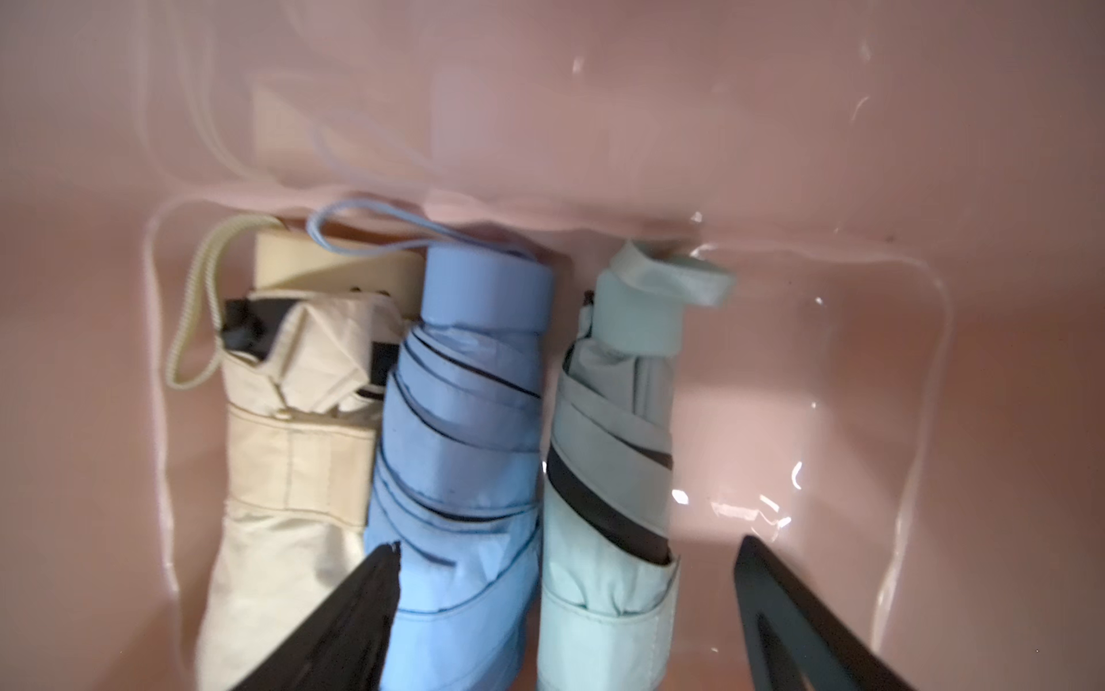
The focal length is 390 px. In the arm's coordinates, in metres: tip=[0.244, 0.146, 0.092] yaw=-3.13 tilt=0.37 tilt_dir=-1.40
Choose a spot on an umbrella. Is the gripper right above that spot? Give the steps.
Umbrella: pixel (612, 565)
Where the gripper would land: (570, 514)
Error right in the picture ≈ 0.013 m
Error up in the picture ≈ -0.012 m
Picture right, in the arm's axes = (cos(yaw), sin(yaw)) = (cos(-3.13), sin(-3.13)) = (-1.000, -0.012)
Picture up, in the arm's axes = (-sin(yaw), cos(yaw)) = (0.012, -1.000)
Move = error right × picture right + error up × picture up = 0.013 × (-1.000, -0.012) + (-0.012) × (0.012, -1.000) = (-0.013, 0.012) m
Target = tip + move = (0.244, 0.146) + (-0.013, 0.012) = (0.231, 0.158) m
Length of the move = √((-0.013)² + 0.012²) = 0.018 m
Lined up (within 0.02 m)? 0.018 < 0.02, so yes
